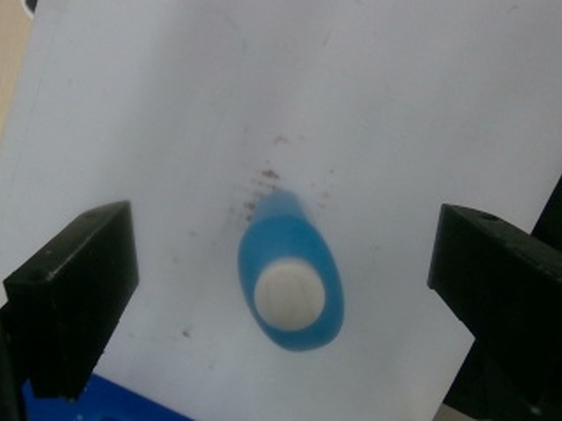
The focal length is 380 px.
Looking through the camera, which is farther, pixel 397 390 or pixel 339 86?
pixel 397 390

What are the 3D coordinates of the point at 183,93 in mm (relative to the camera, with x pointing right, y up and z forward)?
(-91, 109, 348)

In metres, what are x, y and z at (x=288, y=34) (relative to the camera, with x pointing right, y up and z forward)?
(0.006, 0.158, 0.342)

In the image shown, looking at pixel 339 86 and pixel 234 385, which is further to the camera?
pixel 234 385

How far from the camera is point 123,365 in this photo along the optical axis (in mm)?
380

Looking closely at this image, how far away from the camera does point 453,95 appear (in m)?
0.348

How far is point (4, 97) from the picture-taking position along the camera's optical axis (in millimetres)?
372

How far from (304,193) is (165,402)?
0.849 feet

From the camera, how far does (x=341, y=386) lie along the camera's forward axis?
0.381 m

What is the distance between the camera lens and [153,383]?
0.382m

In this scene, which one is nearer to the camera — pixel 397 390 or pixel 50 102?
pixel 50 102

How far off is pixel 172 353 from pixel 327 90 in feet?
0.974

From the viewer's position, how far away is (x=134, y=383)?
1.255 ft

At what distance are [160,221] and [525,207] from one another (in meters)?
0.335

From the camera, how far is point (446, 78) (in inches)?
13.61

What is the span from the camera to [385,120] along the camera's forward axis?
1.149 ft

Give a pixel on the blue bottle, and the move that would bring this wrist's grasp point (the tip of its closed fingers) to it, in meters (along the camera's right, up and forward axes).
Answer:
[292,281], offset (0.006, -0.024, 0.057)

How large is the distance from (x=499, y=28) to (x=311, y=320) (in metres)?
0.314
